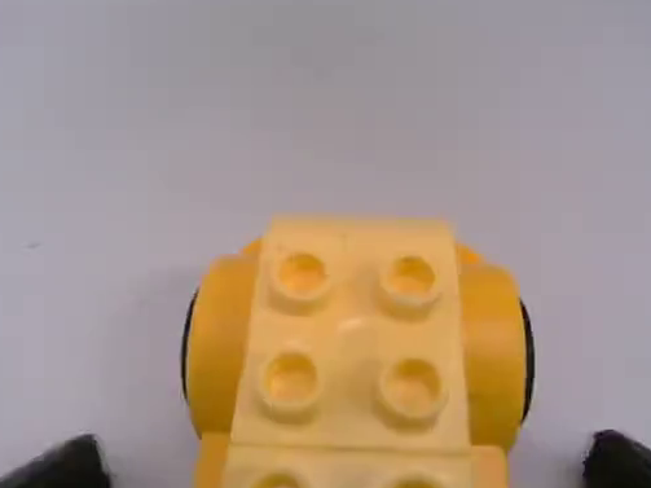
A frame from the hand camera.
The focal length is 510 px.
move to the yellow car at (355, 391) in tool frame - right by 0 cm, up by 3 cm, back by 1 cm
